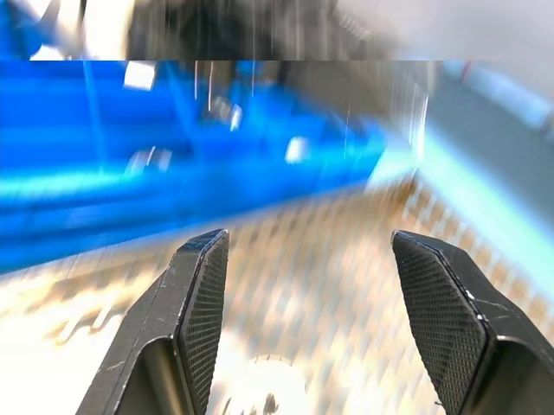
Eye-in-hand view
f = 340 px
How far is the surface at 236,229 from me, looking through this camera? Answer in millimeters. 218 mm
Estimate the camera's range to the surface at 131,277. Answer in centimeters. 18.3 cm
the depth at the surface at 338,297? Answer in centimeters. 21.0 cm
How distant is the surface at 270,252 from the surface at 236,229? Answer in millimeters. 26 mm
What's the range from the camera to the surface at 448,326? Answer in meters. 0.070 m
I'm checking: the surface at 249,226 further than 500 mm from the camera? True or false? False
